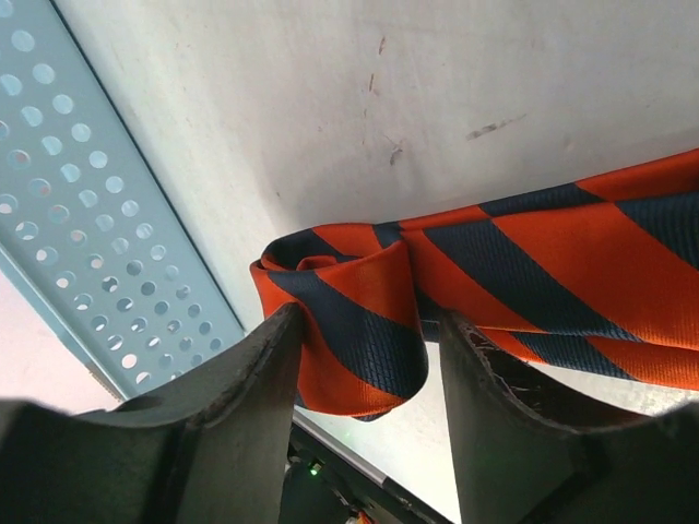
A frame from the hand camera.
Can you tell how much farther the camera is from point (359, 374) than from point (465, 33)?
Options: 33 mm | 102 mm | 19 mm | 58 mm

33 mm

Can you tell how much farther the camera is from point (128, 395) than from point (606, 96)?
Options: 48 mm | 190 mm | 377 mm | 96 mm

190 mm

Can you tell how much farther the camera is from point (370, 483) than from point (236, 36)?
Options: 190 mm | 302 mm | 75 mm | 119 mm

190 mm

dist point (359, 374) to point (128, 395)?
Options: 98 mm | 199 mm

199 mm

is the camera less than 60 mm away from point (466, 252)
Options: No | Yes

No

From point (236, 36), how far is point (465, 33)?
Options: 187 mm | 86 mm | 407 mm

86 mm

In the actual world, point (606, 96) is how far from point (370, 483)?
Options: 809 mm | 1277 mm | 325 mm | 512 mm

325 mm

